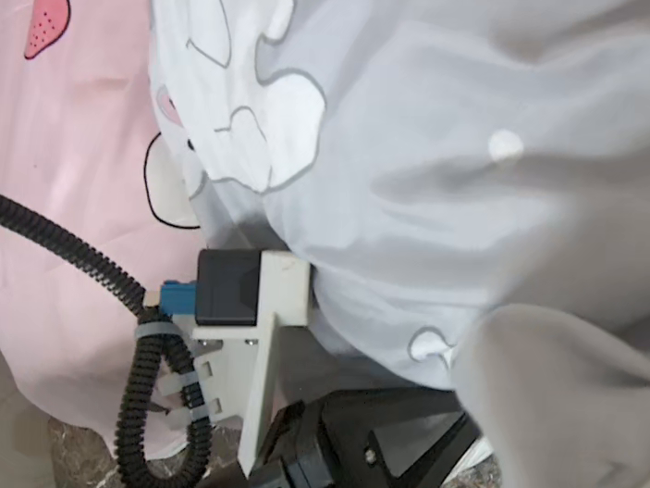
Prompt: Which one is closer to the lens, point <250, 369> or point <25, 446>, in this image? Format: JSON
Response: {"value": "point <250, 369>"}

